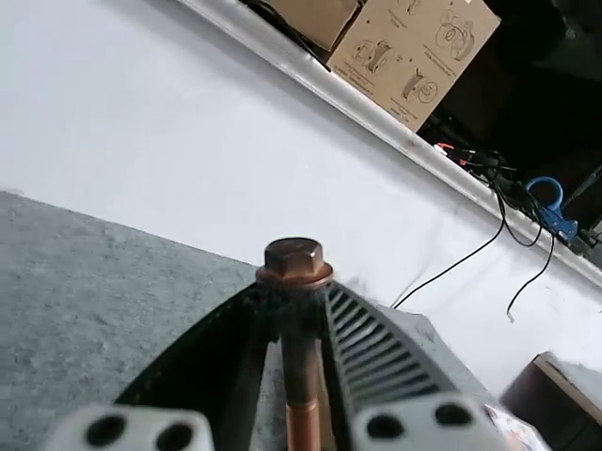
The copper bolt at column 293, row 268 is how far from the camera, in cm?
The copper bolt at column 293, row 268 sits about 11cm away.
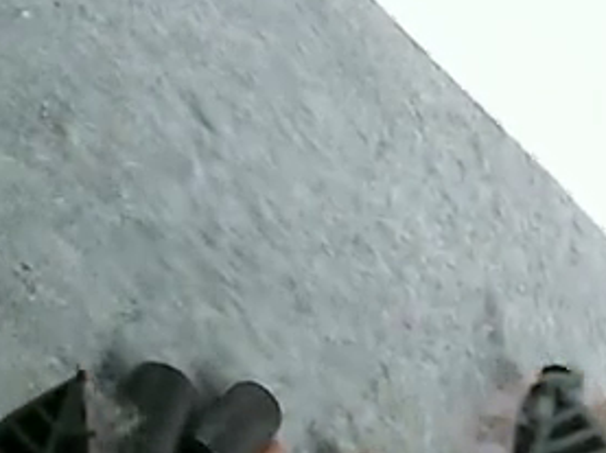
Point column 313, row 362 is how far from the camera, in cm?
Point column 313, row 362 sits about 31cm away.
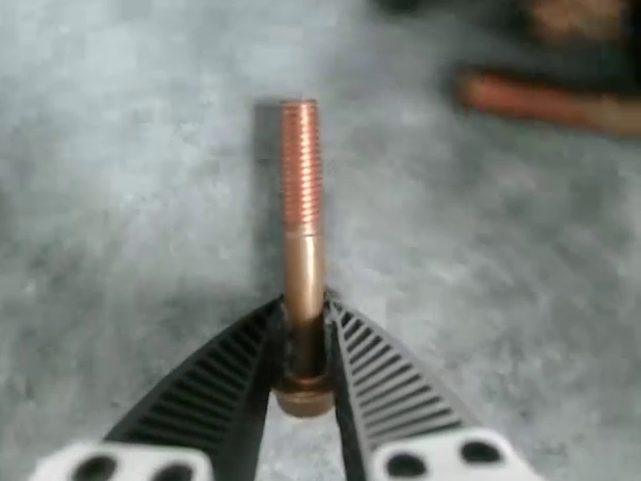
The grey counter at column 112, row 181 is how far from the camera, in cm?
The grey counter at column 112, row 181 sits about 13cm away.
